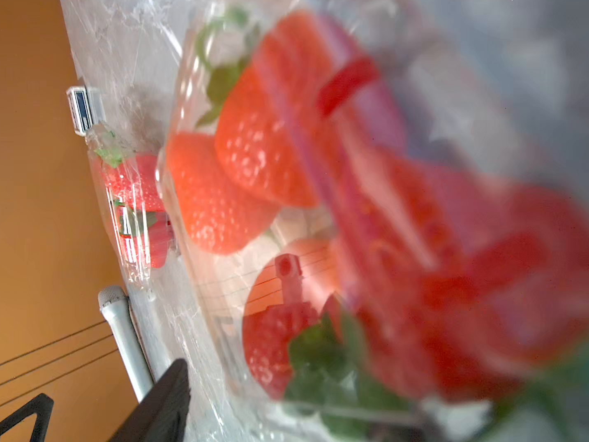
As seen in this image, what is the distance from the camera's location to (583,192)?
53 mm

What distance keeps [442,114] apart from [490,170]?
15 mm

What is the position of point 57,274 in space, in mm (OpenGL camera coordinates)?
(-448, -93, -481)

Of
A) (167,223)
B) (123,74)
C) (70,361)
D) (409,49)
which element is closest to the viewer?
(409,49)

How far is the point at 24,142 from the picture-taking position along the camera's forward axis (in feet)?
1.393

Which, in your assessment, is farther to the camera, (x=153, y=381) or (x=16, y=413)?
(x=153, y=381)

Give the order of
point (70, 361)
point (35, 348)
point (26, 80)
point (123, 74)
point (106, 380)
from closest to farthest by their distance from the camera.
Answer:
point (123, 74) → point (26, 80) → point (35, 348) → point (70, 361) → point (106, 380)

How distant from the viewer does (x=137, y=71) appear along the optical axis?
0.662ft

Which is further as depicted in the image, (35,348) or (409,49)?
(35,348)

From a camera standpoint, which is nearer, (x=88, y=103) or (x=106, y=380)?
(x=88, y=103)

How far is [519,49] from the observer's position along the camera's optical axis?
5.4cm

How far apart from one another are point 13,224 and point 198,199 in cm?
55.3

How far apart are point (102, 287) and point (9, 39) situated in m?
0.430

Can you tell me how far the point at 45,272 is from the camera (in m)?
0.468

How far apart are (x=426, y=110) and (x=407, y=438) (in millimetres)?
69

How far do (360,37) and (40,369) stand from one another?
73.0cm

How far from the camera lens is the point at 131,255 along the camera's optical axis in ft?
0.628

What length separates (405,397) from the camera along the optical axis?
7.4 cm

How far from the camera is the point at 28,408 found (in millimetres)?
237

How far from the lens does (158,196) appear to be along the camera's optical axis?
186mm

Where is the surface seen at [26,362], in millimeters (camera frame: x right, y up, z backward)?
(-506, -248, -475)

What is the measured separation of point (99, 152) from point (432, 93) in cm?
20.8

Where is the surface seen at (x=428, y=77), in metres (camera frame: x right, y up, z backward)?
(0.030, 0.030, -0.065)
